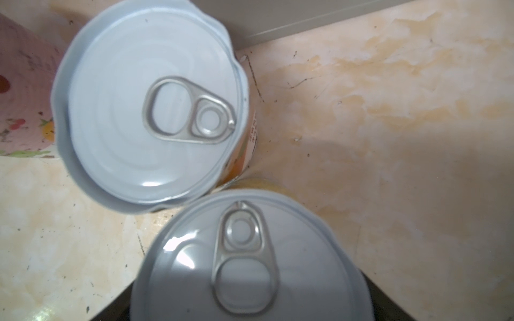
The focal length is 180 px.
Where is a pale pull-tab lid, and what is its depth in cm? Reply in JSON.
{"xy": [197, 132], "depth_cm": 6.4}
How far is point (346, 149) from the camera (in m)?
0.12
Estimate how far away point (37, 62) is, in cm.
9.4
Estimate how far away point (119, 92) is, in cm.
6.7
